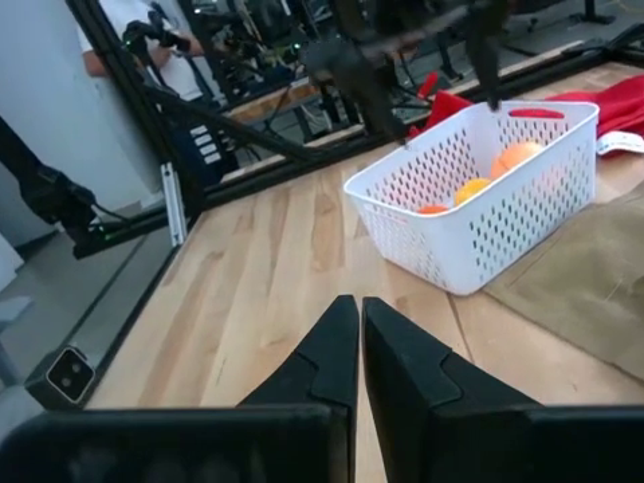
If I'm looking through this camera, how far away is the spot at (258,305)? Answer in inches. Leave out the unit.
18.3
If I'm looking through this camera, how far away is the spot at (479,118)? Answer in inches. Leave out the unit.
18.4
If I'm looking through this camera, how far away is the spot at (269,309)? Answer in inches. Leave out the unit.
17.7
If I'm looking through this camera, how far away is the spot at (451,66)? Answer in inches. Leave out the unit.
133.5
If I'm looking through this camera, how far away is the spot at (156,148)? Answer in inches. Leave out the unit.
29.7
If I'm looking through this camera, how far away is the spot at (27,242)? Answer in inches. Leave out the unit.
152.3
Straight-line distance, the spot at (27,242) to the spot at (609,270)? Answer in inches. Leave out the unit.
178.8
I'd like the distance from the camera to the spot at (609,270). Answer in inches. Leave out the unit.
11.5
